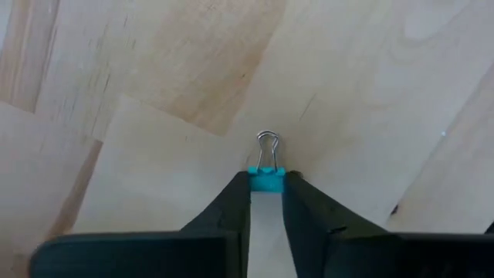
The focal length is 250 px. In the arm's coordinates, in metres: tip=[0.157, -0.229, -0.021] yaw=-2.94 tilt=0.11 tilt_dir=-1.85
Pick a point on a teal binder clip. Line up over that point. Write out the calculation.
Teal binder clip: at (267, 176)
Going straight down, the gripper lands at: (271, 184)
Offset right in the image ≈ -0.003 m
Offset up in the image ≈ 0.008 m
Image right, in the arm's axes = (cos(yaw), sin(yaw)) = (cos(-2.94), sin(-2.94)) = (-0.980, -0.200)
Image up, in the arm's axes = (-sin(yaw), cos(yaw)) = (0.200, -0.980)
Move = offset right × image right + offset up × image up = -0.003 × (-0.980, -0.200) + 0.008 × (0.200, -0.980) = (0.005, -0.007) m
New position = tip + move = (0.157, -0.229) + (0.005, -0.007) = (0.162, -0.236) m
Distance to move = √(0.005² + (-0.007)²) = 0.009 m
Lined up already (within 0.02 m)? 0.009 < 0.02, so yes
